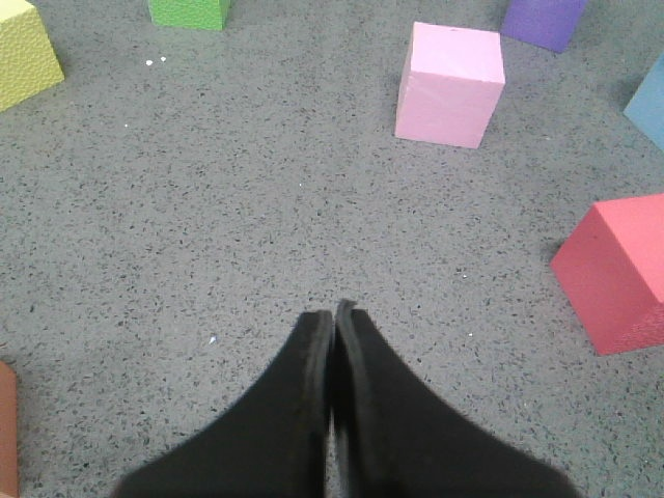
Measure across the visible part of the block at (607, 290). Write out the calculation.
True span ≈ 8.2 cm
Endpoints: (607, 201), (607, 353)
Span in the image = 353 - 201 = 152 px
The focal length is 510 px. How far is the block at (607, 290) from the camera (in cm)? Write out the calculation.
Distance = focal length * true span / span in the image = 510 * 8.2 / 152 = 27.5 cm
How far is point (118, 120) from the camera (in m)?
0.370
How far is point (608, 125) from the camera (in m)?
0.406
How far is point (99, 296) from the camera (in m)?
0.283
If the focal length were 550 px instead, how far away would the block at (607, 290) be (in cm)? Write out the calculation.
Distance = focal length * true span / span in the image = 550 * 8.2 / 152 = 29.7 cm
